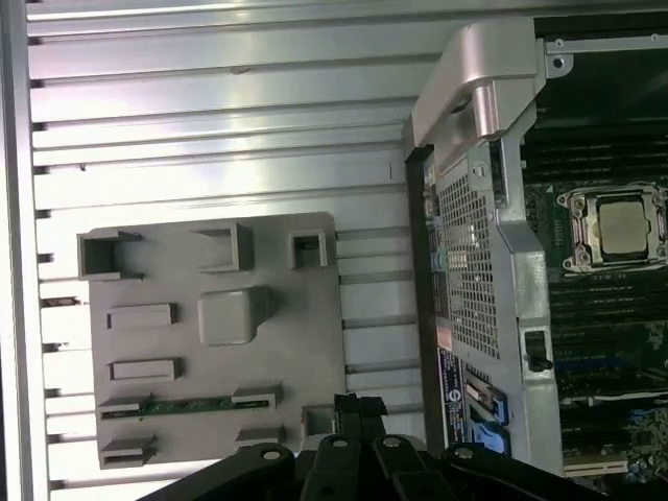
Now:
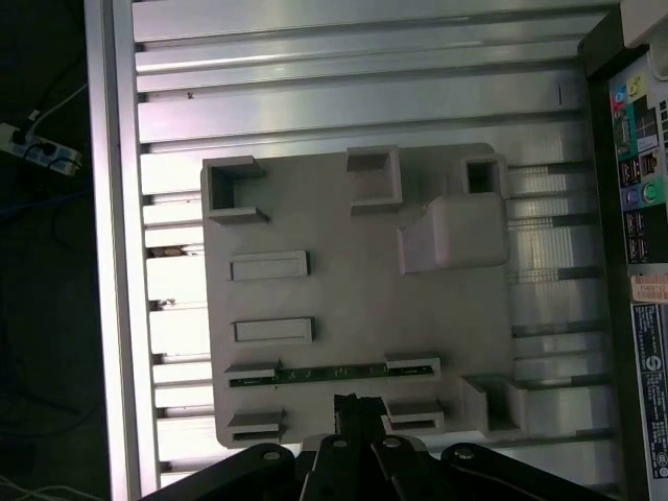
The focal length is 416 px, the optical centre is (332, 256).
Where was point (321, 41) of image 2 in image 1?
[192, 124]
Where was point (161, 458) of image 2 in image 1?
[51, 478]
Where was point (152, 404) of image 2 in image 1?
[45, 432]
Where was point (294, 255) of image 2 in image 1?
[161, 307]
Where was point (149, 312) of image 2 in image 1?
[44, 354]
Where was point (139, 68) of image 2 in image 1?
[36, 145]
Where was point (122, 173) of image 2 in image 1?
[21, 235]
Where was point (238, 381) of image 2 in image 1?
[109, 414]
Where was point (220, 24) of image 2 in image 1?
[106, 108]
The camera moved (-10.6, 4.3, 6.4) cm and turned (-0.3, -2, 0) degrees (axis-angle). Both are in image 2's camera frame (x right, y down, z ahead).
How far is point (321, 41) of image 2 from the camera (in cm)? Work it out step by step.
Same point in image 1: (192, 124)
Lens distortion: small
Without the rotation = (192, 124) rotated by (0.3, 2, 0) degrees = (208, 123)
Parallax in x = 208 - 321 = -113 px
Pixels from centre = 208 - 332 = -124 px
Depth = (focal length × move right - pixels from centre × move ahead) / parallax = (416 × (-10.6) - (-124) × 6.4) / (-113) = (-4409.6 - (-793.6)) / (-113) = -3616 / (-113) = 32.0 cm
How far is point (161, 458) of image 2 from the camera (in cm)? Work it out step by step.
Same point in image 1: (51, 478)
Lens distortion: small
Without the rotation = (51, 478) rotated by (0.3, 2, 0) degrees = (72, 470)
Parallax in x = 72 - 161 = -89 px
Pixels from centre = 72 - 332 = -260 px
Depth = (focal length × move right - pixels from centre × move ahead) / parallax = (416 × (-10.6) - (-260) × 6.4) / (-89) = (-4409.6 - (-1664)) / (-89) = -2745.6 / (-89) = 30.8 cm
